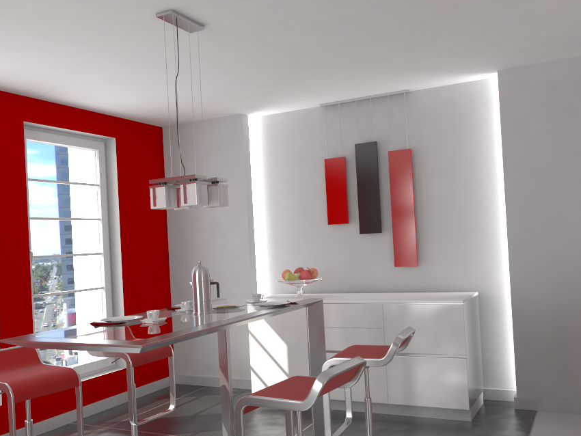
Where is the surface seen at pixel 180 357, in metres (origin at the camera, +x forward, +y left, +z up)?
(6.05, 1.11, -1.40)

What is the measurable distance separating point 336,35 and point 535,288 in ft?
7.94

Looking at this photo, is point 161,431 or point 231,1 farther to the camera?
point 161,431

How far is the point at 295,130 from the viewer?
226 inches

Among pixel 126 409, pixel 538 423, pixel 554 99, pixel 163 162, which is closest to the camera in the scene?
pixel 538 423

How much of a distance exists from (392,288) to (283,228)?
3.91ft

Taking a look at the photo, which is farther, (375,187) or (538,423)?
(375,187)

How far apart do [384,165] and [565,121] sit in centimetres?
148

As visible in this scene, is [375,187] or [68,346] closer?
[68,346]

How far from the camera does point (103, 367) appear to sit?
17.6ft

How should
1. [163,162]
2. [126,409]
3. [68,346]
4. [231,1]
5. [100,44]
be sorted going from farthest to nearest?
[163,162] > [126,409] > [100,44] > [231,1] > [68,346]

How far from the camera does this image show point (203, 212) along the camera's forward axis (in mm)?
5938

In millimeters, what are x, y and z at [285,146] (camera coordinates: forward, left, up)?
(5776, 49, 678)

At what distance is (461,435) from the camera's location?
4054 millimetres

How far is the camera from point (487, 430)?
4.13m

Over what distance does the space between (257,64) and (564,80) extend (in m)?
2.26

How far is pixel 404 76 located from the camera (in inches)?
188

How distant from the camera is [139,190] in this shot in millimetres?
5793

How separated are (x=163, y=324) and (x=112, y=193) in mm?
2990

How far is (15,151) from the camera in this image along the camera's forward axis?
457cm

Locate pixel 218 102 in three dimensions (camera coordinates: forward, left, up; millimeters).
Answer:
(5241, 622, 997)

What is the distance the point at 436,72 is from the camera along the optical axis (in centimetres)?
468

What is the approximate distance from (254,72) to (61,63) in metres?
1.31
